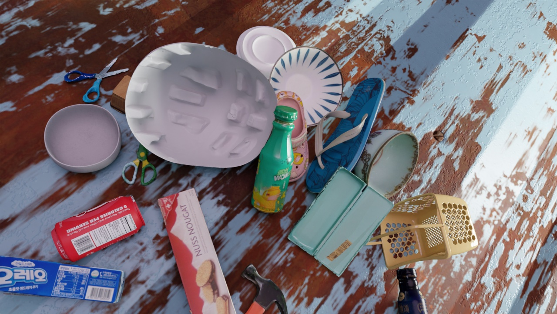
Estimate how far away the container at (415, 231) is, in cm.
80.5
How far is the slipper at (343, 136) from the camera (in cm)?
85.8
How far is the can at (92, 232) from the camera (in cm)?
71.5
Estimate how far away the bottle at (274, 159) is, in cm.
78.4
